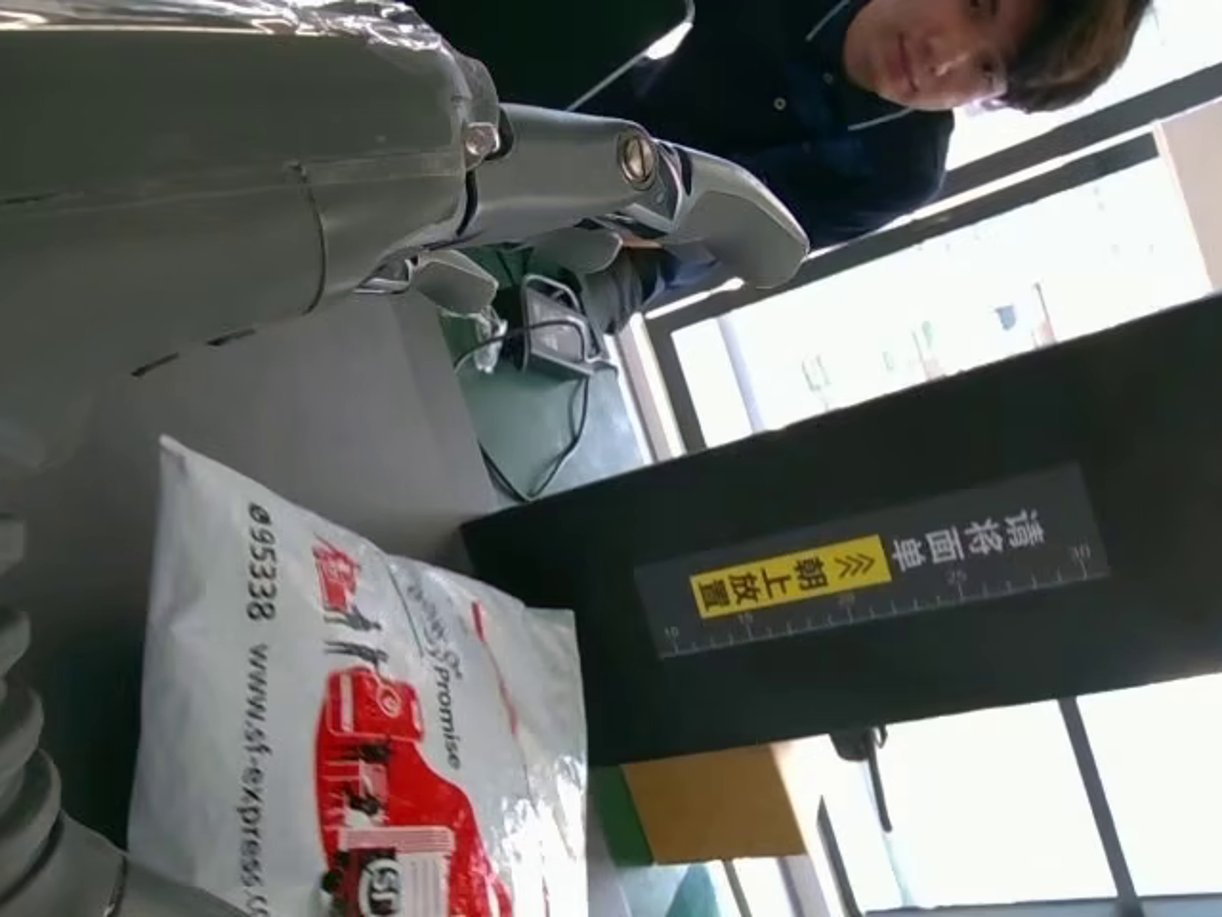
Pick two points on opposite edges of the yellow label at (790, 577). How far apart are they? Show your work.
Physical size ≈ 8.7 cm
Opposite edges: (695, 598), (884, 558)
Size in pixels = √((884 − 695)² + (598 − 558)²) = 193 px
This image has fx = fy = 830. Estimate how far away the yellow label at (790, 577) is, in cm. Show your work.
Depth = focal length × physical size ÷ size in pixels = 830 × 8.7 ÷ 193 = 37.4 cm
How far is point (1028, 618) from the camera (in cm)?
33.7
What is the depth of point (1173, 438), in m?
0.316
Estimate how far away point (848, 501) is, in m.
0.358
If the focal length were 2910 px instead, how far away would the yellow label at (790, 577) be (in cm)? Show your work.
Depth = focal length × physical size ÷ size in pixels = 2910 × 8.7 ÷ 193 = 131.2 cm
